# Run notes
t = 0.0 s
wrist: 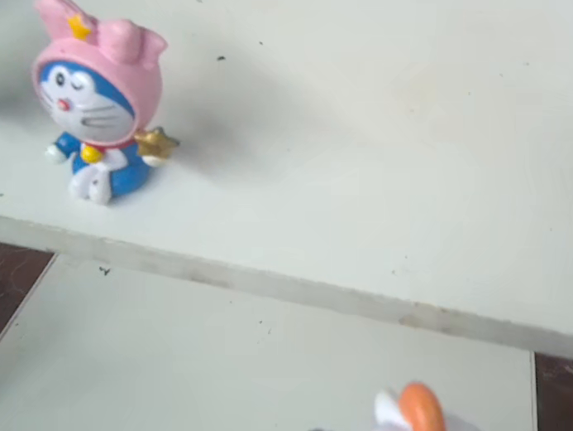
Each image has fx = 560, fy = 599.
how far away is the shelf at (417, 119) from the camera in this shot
about 195 millimetres
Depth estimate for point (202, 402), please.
about 321 millimetres
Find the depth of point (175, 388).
about 327 millimetres
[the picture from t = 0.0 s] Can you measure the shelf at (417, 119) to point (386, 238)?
about 53 millimetres
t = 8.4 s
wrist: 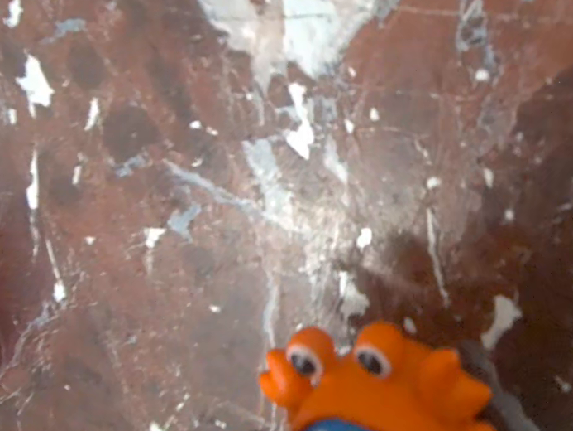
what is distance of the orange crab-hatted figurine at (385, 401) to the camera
about 89 millimetres
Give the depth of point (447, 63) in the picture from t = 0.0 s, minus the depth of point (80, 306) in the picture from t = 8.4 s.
66 millimetres
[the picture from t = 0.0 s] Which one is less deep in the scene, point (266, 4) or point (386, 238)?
point (386, 238)
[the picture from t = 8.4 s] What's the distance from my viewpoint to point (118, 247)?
about 137 millimetres
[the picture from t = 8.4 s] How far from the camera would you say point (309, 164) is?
about 104 millimetres
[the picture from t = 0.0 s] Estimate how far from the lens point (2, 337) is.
about 348 millimetres
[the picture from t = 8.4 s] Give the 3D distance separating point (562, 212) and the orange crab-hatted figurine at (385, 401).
about 39 millimetres
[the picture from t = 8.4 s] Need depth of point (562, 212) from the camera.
about 81 millimetres
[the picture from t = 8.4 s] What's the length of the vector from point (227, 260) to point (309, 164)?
about 28 millimetres
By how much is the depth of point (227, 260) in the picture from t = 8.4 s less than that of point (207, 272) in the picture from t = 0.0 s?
43 millimetres
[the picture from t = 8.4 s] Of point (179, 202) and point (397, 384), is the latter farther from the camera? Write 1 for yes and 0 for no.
0
